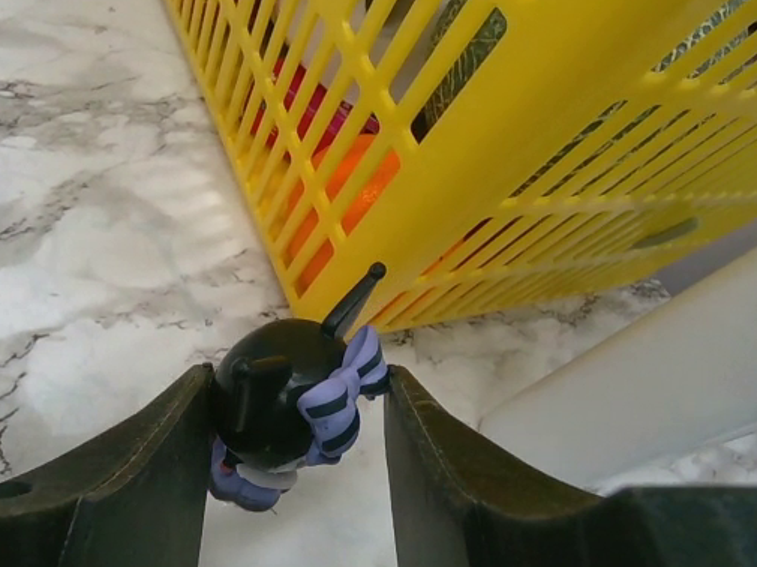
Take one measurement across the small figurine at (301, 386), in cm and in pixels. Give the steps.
Real span ≈ 3.4 cm
Edge pixels: (261, 327), (346, 451)
Span in pixels = sqrt((346 - 261)^2 + (451 - 327)^2) = 150 px
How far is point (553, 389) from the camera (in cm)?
23.7
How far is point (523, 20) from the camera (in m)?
0.12
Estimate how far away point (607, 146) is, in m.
0.16
